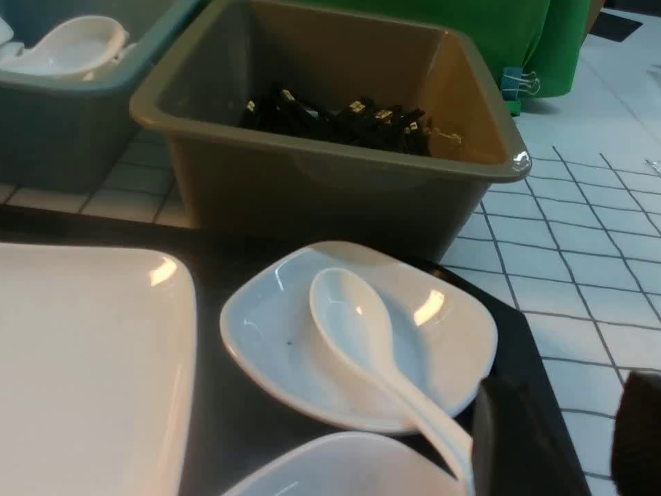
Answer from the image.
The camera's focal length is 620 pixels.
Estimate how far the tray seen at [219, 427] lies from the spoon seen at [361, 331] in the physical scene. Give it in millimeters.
93mm.

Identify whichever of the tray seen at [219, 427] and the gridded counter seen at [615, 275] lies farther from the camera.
The gridded counter.

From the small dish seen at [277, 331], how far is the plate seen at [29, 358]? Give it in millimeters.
119mm.

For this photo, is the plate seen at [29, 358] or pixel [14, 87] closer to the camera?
The plate seen at [29, 358].

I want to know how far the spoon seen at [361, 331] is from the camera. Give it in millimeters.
334mm.

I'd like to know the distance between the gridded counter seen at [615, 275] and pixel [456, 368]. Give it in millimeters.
205mm.

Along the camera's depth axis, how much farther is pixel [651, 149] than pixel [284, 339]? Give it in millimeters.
331mm.

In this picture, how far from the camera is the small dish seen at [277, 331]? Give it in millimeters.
325mm.

